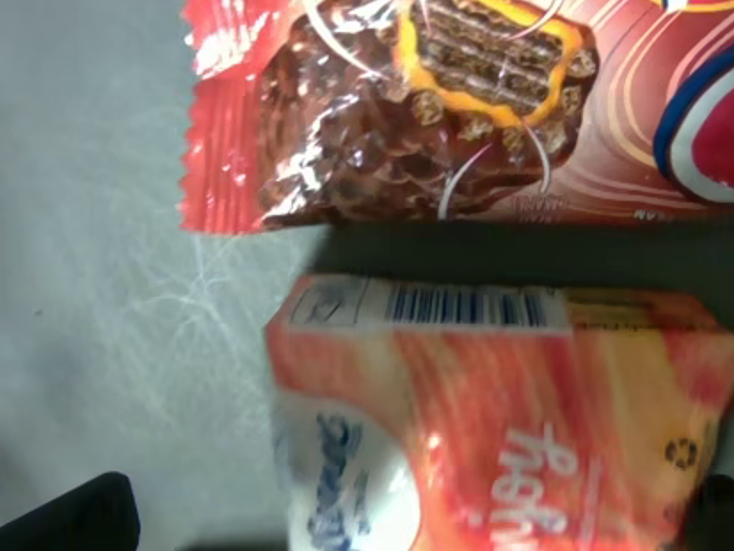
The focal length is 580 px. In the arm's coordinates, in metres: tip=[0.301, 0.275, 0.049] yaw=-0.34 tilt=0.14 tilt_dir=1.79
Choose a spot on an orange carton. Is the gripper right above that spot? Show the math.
Orange carton: at (509, 454)
Spot straight below the gripper: (400, 507)
Error right in the image ≈ 0.017 m
Error up in the image ≈ 0.011 m
Image right, in the arm's axes = (cos(yaw), sin(yaw)) = (cos(-0.34), sin(-0.34)) = (0.943, -0.333)
Image up, in the arm's axes = (-sin(yaw), cos(yaw)) = (0.333, 0.943)
Move = error right × image right + error up × image up = 0.017 × (0.943, -0.333) + 0.011 × (0.333, 0.943) = (0.020, 0.005) m
Goal = tip + move = (0.301, 0.275) + (0.020, 0.005) = (0.321, 0.280) m
Length of the move = √(0.020² + 0.005²) = 0.021 m
Lined up (within 0.02 m)? 0.021 ≥ 0.02, so no
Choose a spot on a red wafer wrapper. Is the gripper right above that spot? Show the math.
Red wafer wrapper: at (580, 89)
Spot straight below the gripper: (400, 507)
Error right in the image ≈ 0.025 m
Error up in the image ≈ 0.065 m
Image right, in the arm's axes = (cos(yaw), sin(yaw)) = (cos(-0.34), sin(-0.34)) = (0.943, -0.333)
Image up, in the arm's axes = (-sin(yaw), cos(yaw)) = (0.333, 0.943)
Move = error right × image right + error up × image up = 0.025 × (0.943, -0.333) + 0.065 × (0.333, 0.943) = (0.045, 0.053) m
Goal = tip + move = (0.301, 0.275) + (0.045, 0.053) = (0.346, 0.328) m
Length of the move = √(0.045² + 0.053²) = 0.070 m
Lined up (within 0.02 m)? 0.070 ≥ 0.02, so no
